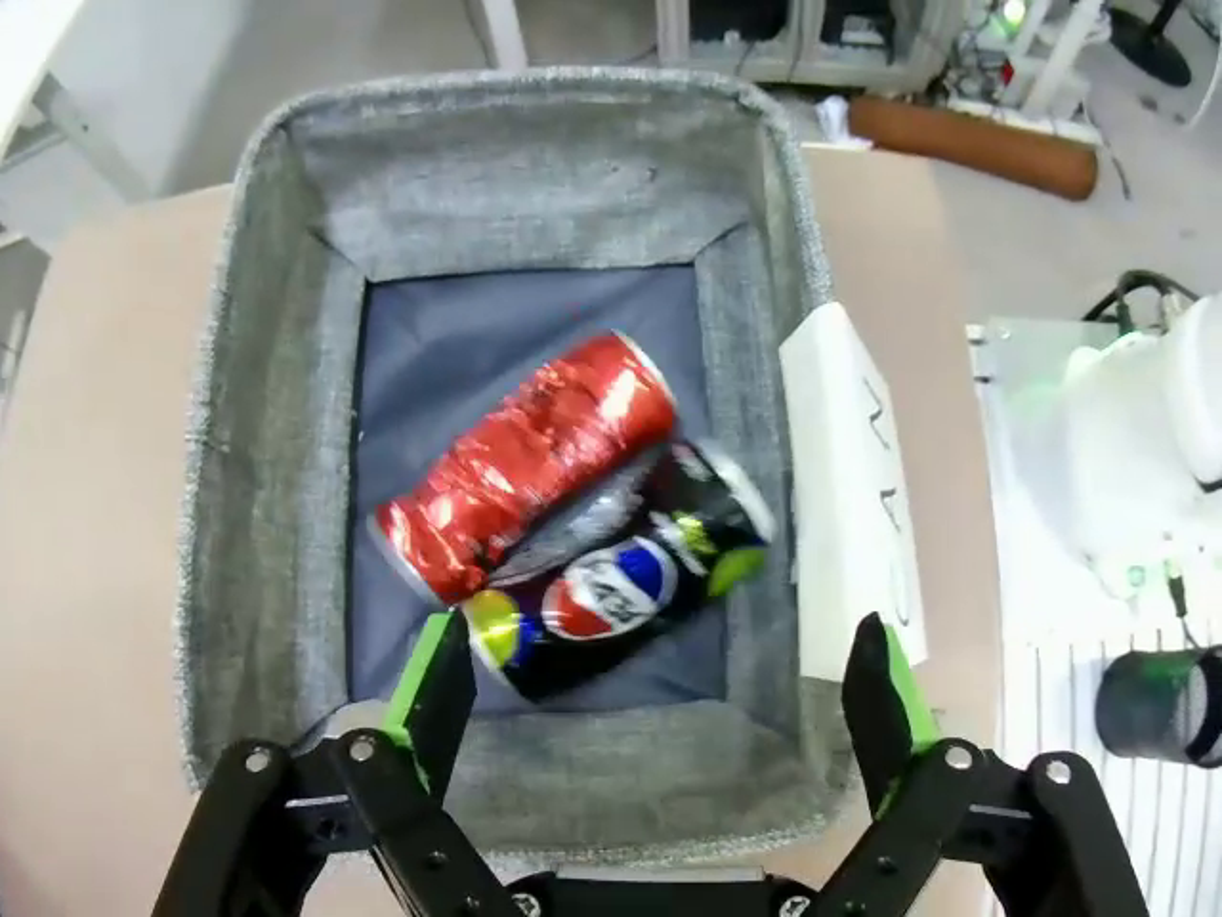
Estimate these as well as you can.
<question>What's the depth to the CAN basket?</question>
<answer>267 millimetres</answer>
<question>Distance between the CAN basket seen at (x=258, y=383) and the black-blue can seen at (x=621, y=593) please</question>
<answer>175 millimetres</answer>
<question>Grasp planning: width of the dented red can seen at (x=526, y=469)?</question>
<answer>45 millimetres</answer>
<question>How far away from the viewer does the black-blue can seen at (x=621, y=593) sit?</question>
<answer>251 millimetres</answer>
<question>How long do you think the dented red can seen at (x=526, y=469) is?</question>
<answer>122 millimetres</answer>
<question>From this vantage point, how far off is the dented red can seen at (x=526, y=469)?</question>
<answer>255 millimetres</answer>
